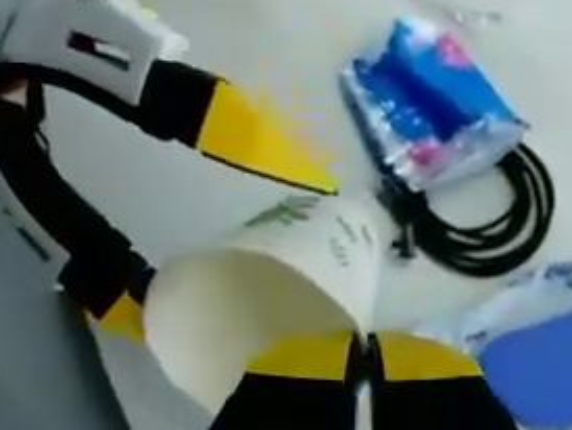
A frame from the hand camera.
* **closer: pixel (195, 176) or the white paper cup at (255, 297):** The white paper cup at (255, 297)
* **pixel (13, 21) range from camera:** 11.8 centimetres
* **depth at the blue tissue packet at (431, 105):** 28.9 centimetres
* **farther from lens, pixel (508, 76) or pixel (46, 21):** Pixel (508, 76)
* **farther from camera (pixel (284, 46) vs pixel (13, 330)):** Pixel (284, 46)
